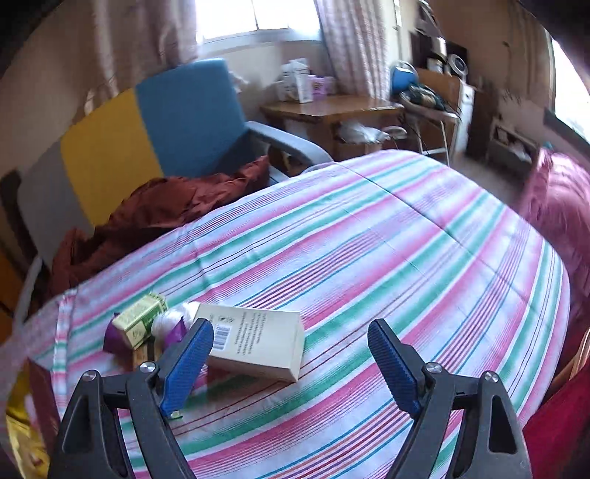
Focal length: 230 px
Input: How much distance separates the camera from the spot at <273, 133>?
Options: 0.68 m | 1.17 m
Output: 0.68 m
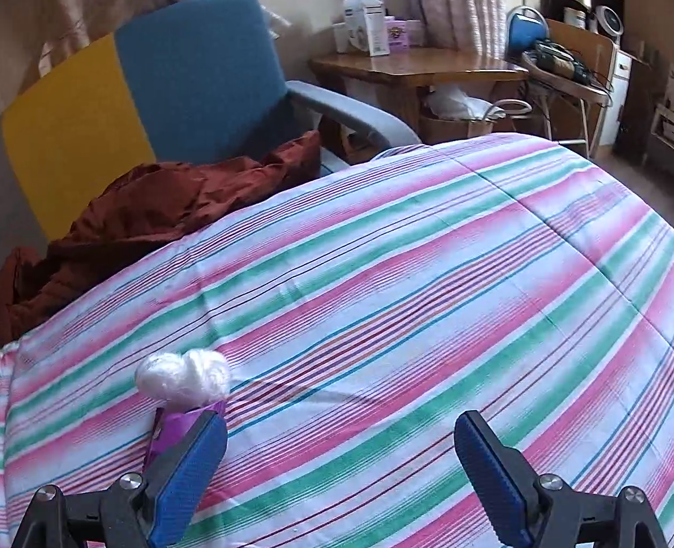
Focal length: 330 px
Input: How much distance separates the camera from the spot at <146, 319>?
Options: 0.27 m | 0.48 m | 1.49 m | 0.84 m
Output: 0.27 m
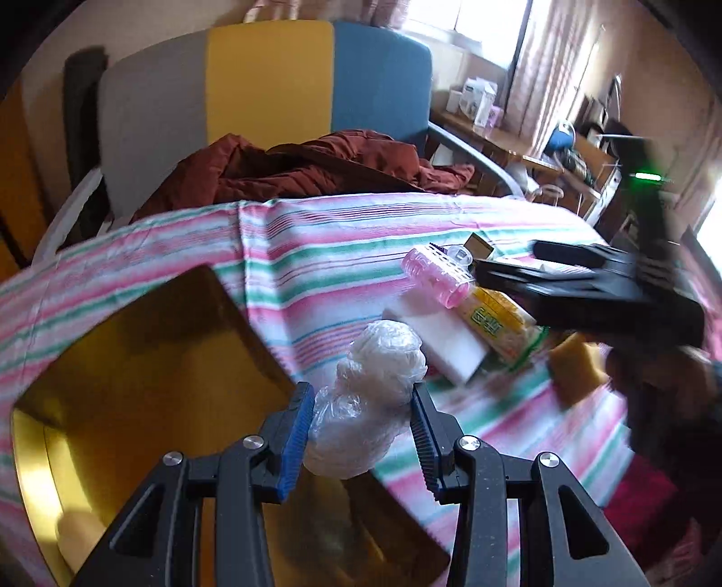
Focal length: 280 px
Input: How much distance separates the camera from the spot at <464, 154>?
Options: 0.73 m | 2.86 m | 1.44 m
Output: 0.73 m
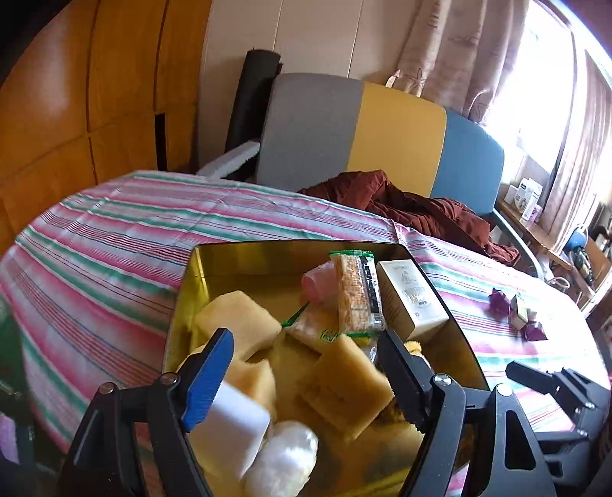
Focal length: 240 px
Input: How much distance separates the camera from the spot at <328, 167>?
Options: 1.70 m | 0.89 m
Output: 0.89 m
